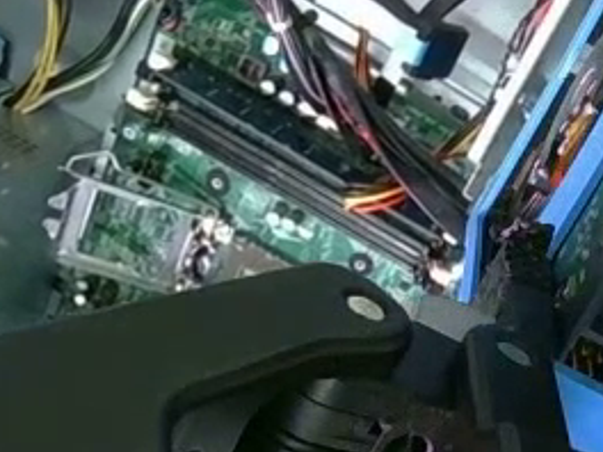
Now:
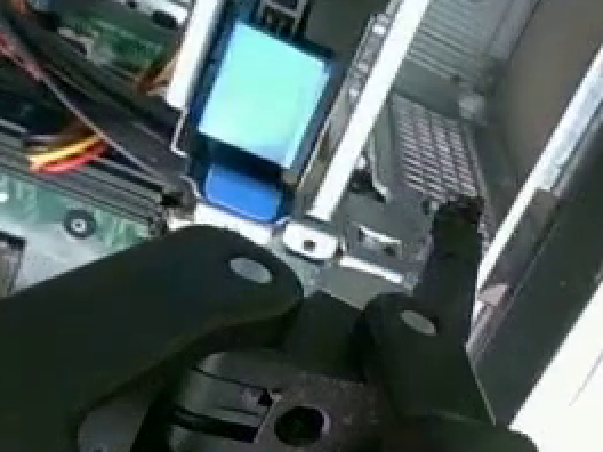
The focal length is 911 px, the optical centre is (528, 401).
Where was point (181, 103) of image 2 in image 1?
[477, 161]
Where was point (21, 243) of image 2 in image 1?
hidden
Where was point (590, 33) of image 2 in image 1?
out of view
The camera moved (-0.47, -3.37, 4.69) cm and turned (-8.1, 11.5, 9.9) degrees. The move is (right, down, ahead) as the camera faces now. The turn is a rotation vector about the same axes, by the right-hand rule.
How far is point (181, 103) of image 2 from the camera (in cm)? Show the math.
Same point in image 1: (477, 161)
Lens distortion: small
Corrected for the turn = (477, 161) rotated by (8.1, -11.5, -9.9) degrees = (225, 35)
Parallax in y = 35 - 103 = -68 px
Pixels from centre = 35 - 401 = -366 px
Depth = (focal length * move down - pixels from centre * move ahead) / parallax = (911 * (-3.37) - (-366) * 4.69) / (-68) = (-3070.07 - (-1716.54)) / (-68) = -1353.53 / (-68) = 19.9 cm
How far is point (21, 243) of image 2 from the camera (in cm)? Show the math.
Same point in image 1: hidden, so can't triangulate
Estimated depth: about 34.8 cm
